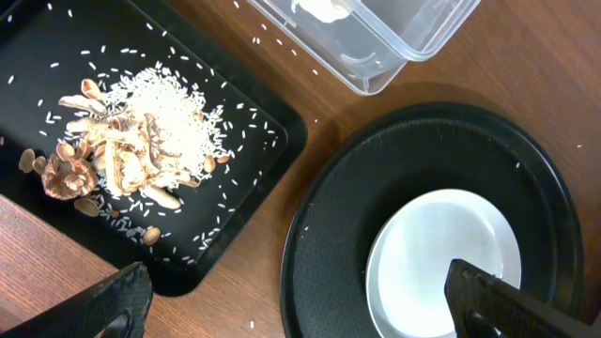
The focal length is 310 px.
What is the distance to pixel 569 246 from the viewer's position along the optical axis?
367 mm

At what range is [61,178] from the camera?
0.839ft

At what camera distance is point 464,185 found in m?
0.349

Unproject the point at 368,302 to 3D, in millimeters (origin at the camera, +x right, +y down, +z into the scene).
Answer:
(69, 137, 313)

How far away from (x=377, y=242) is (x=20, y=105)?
342 mm

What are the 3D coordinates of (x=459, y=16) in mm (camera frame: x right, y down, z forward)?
(119, -116, 227)

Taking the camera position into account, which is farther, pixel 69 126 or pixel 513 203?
pixel 513 203

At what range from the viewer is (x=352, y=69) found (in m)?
0.313

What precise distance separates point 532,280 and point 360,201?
0.820ft

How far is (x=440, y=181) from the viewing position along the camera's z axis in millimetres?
342

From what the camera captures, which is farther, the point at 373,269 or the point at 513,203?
the point at 513,203

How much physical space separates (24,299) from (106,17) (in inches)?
9.96

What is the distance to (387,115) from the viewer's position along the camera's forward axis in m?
0.319

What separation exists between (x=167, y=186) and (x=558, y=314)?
0.917ft

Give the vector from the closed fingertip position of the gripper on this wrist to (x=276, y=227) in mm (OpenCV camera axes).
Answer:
(-24, 24, 209)

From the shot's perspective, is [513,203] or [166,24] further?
[513,203]

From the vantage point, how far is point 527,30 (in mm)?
374

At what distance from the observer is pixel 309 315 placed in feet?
0.998

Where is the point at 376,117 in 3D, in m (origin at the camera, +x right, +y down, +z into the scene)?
(0.080, -0.056, 0.328)

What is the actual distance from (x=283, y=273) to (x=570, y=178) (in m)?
0.388

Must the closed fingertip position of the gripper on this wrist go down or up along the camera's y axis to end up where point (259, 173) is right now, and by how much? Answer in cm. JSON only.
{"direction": "up", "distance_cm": 3.1}

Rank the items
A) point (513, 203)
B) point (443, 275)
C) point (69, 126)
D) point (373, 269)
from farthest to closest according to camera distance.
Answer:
point (513, 203) → point (443, 275) → point (373, 269) → point (69, 126)

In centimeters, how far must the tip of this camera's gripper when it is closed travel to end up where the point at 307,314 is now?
23.6

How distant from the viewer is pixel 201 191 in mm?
286

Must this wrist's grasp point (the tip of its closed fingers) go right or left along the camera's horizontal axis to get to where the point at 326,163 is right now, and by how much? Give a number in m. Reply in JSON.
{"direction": "right", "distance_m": 0.025}

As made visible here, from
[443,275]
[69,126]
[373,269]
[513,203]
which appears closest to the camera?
[69,126]

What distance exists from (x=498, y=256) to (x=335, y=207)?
21.0 centimetres
